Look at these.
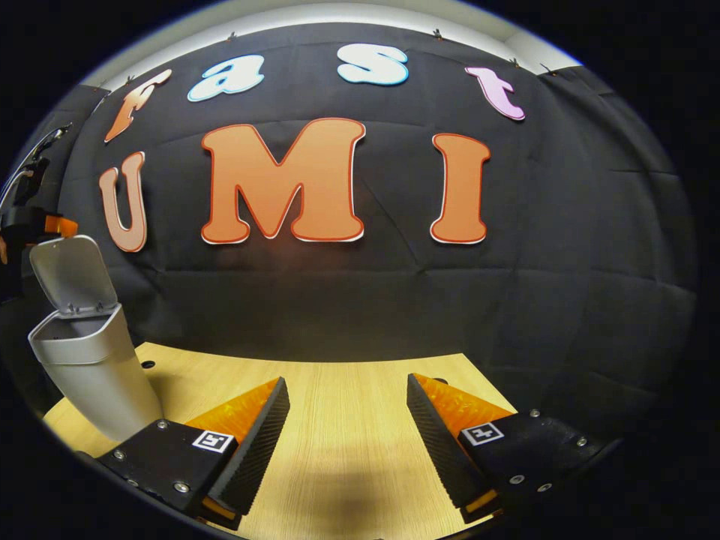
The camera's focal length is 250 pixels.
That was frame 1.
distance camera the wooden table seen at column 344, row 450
I'd say 299 mm.
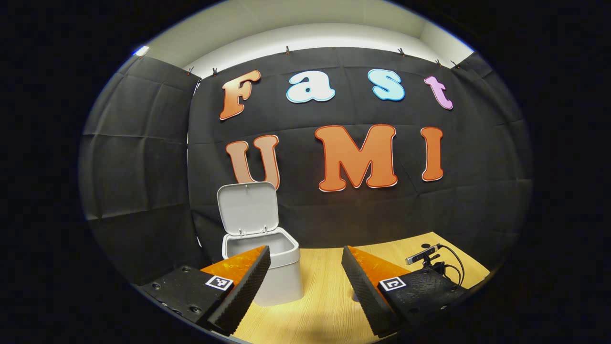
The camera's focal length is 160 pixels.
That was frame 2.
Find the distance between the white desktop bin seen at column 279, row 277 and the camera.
The white desktop bin seen at column 279, row 277 sits about 345 mm away.
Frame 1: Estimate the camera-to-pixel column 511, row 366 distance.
Somewhere near 606 mm.
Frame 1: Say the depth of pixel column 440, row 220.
I'd say 486 mm.
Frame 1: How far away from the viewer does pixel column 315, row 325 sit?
That's 543 mm.
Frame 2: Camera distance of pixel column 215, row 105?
771 mm or so.
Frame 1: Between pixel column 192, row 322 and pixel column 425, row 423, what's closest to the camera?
pixel column 425, row 423
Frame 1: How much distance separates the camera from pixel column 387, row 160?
440 mm from the camera.
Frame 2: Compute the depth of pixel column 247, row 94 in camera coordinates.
Its depth is about 714 mm.
